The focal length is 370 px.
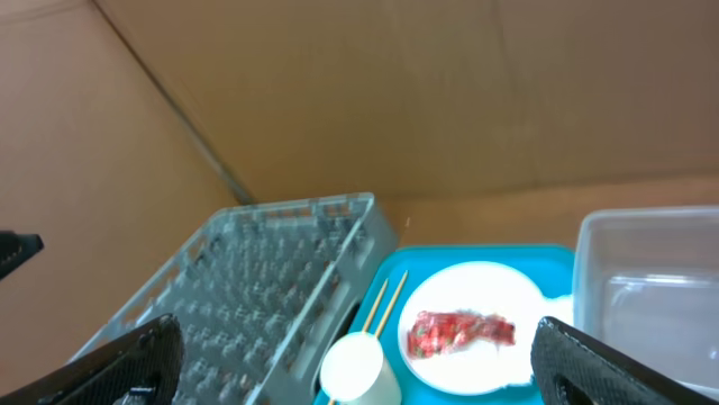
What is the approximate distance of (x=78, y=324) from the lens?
0.812 meters

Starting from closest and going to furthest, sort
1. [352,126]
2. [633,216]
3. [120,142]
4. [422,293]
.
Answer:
[633,216] → [422,293] → [352,126] → [120,142]

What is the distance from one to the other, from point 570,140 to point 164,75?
0.869 meters

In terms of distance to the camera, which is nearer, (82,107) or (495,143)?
(495,143)

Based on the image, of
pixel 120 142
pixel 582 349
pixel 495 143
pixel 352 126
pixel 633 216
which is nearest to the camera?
pixel 582 349

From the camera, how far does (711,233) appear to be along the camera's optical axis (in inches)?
13.80

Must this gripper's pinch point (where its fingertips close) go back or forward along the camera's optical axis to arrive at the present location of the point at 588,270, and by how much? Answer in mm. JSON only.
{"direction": "forward", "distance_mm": 265}

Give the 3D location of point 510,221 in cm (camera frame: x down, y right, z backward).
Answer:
(3.3, 25.3, -59.5)

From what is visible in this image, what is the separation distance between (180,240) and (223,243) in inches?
7.99

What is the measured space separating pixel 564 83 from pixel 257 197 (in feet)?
2.644

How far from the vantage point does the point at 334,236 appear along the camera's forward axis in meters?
0.749

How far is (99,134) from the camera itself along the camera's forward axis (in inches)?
33.83

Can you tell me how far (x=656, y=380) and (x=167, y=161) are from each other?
1.091 meters

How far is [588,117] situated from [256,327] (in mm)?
617

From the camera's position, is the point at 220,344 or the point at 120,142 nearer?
the point at 220,344

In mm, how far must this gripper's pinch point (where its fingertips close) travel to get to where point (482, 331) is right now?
370

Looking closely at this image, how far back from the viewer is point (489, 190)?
26.63 inches

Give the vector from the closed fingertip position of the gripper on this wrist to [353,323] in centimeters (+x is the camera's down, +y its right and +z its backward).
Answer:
(14.9, -0.4, -45.4)

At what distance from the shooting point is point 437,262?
58.5 cm

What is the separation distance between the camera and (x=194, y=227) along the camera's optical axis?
1056mm

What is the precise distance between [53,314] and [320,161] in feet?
2.190

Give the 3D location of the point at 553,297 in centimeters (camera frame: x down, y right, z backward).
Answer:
(12.0, 24.6, -45.1)

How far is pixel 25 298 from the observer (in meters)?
0.748

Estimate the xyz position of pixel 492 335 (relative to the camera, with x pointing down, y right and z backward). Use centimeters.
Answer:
(15.2, 15.4, -41.0)

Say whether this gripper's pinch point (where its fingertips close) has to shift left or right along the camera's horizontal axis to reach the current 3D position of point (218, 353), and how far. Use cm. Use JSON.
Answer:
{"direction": "left", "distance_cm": 23.5}

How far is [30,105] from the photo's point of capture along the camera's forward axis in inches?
30.00

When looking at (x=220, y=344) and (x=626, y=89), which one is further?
(x=220, y=344)
